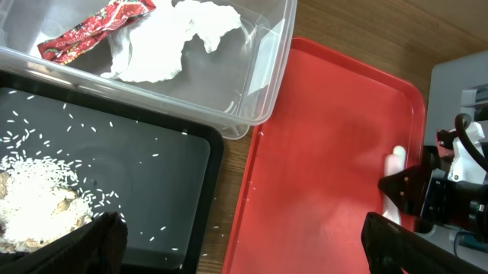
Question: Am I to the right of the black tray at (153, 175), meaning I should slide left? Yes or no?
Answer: Yes

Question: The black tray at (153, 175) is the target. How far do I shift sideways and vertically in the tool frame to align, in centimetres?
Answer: Left by 11.0 centimetres / down by 10.1 centimetres

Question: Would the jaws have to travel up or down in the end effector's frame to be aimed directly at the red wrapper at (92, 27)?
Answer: Up

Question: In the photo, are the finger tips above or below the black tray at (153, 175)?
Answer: Below

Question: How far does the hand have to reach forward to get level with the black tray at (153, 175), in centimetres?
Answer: 17.8 centimetres

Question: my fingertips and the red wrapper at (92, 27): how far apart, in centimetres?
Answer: 29.5 centimetres

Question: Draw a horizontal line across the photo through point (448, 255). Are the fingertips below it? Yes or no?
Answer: No

